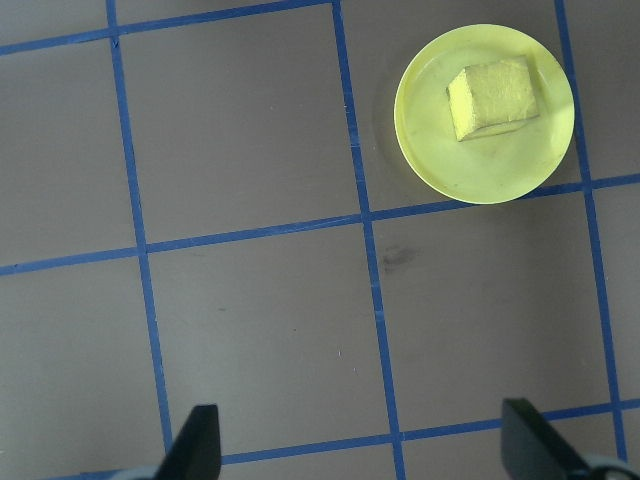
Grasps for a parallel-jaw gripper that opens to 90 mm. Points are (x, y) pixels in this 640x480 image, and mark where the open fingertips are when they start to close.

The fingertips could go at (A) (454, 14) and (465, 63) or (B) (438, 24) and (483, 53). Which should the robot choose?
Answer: A

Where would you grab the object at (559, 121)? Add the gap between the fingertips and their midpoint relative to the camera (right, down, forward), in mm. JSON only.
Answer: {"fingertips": [[473, 24], [475, 50]], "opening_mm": 28, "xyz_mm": [160, -215, 490]}

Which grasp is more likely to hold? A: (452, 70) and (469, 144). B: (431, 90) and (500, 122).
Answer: A

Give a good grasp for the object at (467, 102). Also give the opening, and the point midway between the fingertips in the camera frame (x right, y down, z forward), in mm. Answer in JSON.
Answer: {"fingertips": [[487, 142], [490, 59]], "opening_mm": 86, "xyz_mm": [170, -143, 477]}

